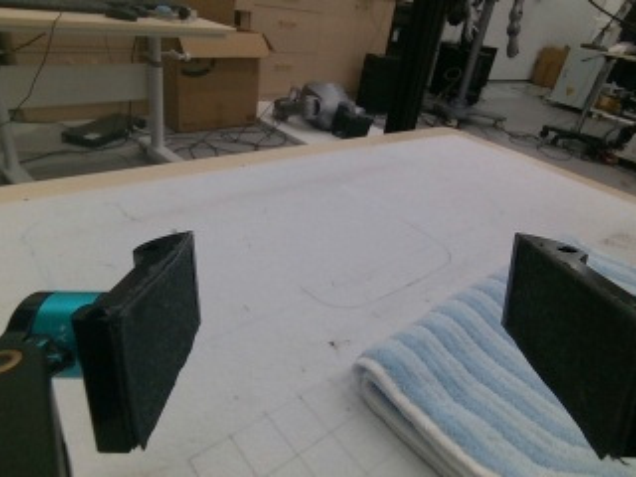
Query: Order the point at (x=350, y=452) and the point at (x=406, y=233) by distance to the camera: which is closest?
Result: point at (x=350, y=452)
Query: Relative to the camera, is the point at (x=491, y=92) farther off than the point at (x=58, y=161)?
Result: yes
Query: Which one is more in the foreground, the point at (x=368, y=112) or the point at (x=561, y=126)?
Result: point at (x=368, y=112)
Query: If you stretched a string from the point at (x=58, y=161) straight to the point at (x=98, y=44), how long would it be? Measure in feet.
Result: 2
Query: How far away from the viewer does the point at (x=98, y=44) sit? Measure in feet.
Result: 6
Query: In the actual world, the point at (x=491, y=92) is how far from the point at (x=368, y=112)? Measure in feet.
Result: 7
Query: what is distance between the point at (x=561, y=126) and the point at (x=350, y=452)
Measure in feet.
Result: 14
